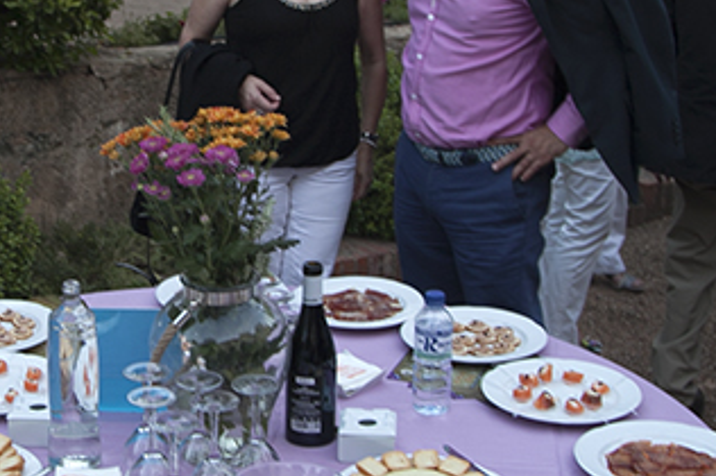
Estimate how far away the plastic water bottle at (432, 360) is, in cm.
274.4
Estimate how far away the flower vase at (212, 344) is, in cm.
248.4
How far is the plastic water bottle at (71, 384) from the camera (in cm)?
247.7
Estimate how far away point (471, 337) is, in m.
3.220
